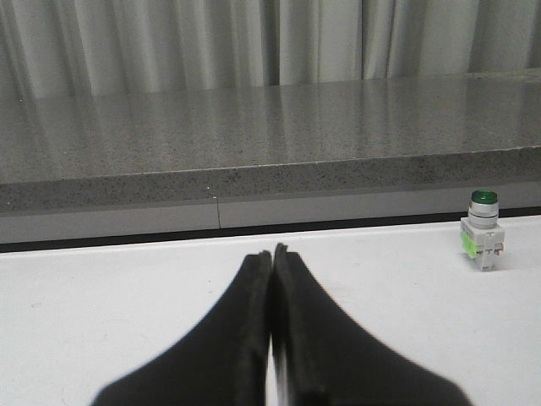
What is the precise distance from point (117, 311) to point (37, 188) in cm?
20.2

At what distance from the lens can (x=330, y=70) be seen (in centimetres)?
108.3

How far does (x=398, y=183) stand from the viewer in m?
0.519

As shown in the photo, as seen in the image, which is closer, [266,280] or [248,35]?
[266,280]

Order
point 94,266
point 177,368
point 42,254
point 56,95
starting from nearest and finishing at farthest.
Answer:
1. point 177,368
2. point 94,266
3. point 42,254
4. point 56,95

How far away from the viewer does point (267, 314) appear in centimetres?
10.0

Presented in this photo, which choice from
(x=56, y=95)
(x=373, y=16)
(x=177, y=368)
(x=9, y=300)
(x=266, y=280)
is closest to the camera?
(x=177, y=368)

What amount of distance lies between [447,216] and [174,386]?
542mm

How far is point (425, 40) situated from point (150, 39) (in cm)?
71.4

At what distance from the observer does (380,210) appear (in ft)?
1.781

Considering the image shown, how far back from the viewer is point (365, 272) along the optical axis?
0.451 m

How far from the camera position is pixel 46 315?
0.420 m

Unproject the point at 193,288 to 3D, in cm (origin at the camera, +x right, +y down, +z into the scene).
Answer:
(-8.3, 11.2, 44.7)

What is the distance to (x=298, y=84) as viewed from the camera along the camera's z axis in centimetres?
110.6

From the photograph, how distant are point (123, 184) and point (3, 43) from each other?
2.746 ft

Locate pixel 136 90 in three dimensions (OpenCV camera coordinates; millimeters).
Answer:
(-364, -254, 1126)

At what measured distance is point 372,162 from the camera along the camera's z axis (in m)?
0.507

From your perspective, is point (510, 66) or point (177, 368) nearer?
point (177, 368)

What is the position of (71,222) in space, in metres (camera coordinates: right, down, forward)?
(-0.259, 0.049, 0.540)

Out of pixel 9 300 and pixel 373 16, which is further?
pixel 373 16

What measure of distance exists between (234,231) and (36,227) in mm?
255

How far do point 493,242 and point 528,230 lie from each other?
0.124 m

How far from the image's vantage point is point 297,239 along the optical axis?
527mm
